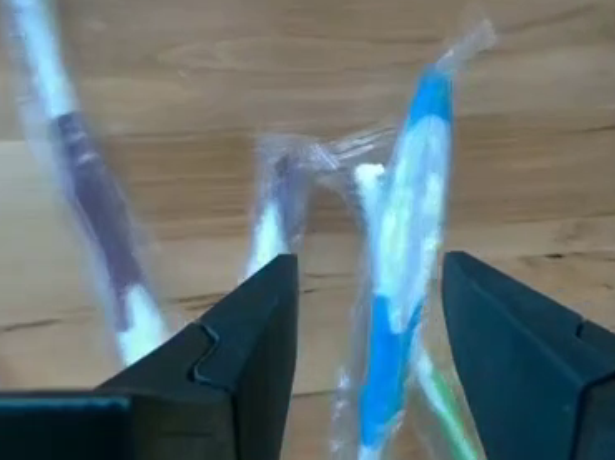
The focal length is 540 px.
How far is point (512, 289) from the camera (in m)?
0.085
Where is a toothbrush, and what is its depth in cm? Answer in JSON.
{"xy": [408, 223], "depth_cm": 14.1}
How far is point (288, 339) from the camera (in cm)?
8.9
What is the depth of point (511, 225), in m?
0.164
